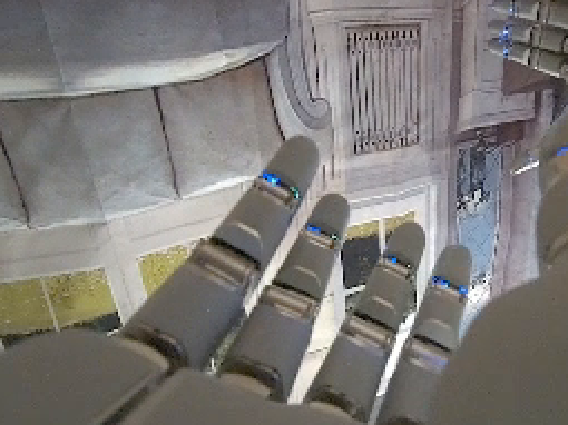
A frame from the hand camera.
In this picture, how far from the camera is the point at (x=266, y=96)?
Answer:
804 mm
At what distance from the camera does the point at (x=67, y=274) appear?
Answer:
762 mm
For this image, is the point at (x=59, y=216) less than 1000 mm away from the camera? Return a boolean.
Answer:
True
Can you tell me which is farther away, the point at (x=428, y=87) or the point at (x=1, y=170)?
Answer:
The point at (x=428, y=87)
